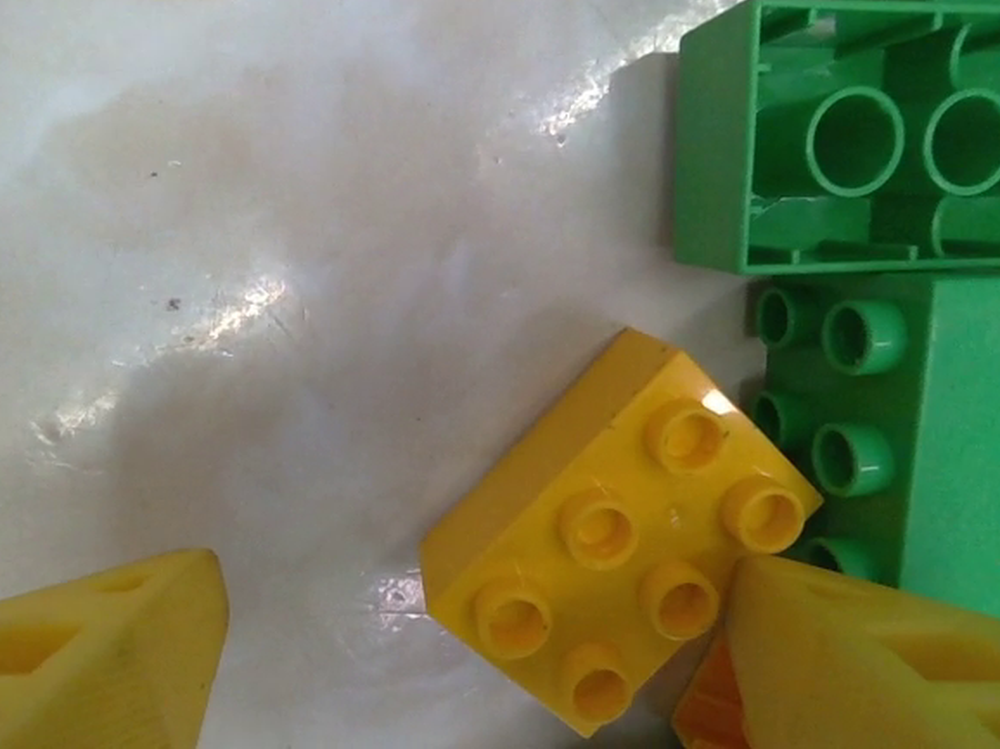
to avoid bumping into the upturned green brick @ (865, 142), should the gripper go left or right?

left

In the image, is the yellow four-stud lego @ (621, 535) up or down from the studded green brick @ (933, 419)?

down

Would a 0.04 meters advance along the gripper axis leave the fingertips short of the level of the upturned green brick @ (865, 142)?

nope

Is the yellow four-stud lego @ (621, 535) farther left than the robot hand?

nope

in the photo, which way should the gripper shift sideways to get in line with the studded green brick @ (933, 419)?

right

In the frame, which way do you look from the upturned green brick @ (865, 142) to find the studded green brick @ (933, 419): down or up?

down

